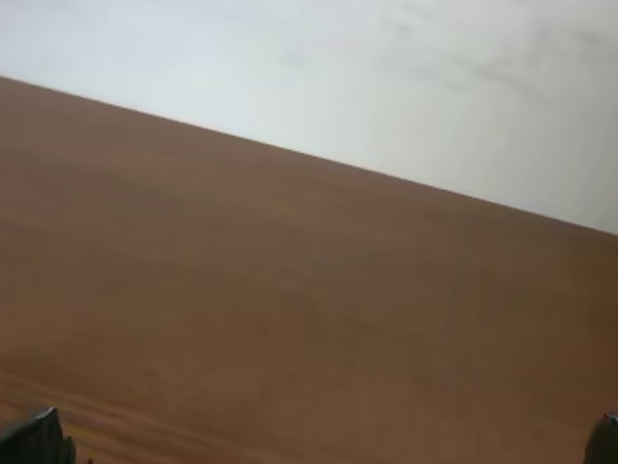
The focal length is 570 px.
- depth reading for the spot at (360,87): 58.7 centimeters
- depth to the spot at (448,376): 37.3 centimeters
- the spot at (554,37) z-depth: 53.6 centimeters
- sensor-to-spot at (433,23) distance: 54.5 centimeters
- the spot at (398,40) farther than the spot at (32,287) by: 19.2 centimeters
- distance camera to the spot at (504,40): 54.4 centimeters
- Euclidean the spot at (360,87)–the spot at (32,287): 37.0 centimeters
